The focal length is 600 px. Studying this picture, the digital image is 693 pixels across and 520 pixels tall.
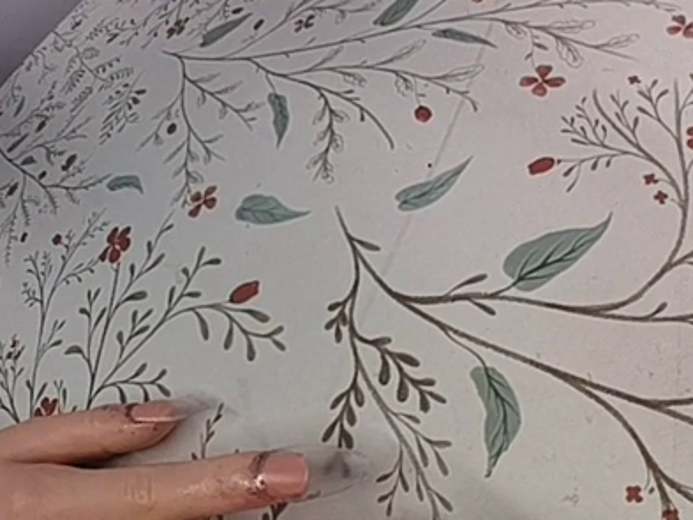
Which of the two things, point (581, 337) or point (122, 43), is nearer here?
point (581, 337)

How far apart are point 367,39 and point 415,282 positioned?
0.121 metres

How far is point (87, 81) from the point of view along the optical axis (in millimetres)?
360

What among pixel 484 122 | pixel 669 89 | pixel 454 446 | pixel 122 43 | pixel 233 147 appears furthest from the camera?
pixel 122 43

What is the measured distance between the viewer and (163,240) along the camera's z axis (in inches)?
8.96

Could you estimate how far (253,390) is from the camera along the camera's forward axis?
0.559 feet

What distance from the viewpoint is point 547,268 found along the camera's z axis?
15.0 centimetres

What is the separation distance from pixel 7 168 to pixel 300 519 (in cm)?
32.4

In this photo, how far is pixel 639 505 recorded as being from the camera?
11.0 centimetres

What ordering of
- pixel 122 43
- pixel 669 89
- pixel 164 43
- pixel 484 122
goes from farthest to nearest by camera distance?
1. pixel 122 43
2. pixel 164 43
3. pixel 484 122
4. pixel 669 89

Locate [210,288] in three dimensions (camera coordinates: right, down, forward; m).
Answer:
(-0.046, 0.010, 0.201)

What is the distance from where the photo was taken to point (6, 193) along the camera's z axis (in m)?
0.332

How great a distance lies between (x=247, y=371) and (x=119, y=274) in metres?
0.088

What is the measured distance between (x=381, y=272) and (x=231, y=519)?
3.18 inches

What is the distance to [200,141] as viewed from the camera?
25.3 cm

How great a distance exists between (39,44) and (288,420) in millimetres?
480

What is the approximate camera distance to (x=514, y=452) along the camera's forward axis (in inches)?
5.08

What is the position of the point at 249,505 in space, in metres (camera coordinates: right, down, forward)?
(-0.022, 0.057, 0.130)

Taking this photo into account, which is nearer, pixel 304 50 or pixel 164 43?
pixel 304 50

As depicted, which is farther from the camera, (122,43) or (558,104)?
(122,43)

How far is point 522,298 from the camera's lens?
14.9cm

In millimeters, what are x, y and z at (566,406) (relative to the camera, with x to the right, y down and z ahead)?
(51, 33, 130)

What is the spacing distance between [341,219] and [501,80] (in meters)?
0.072
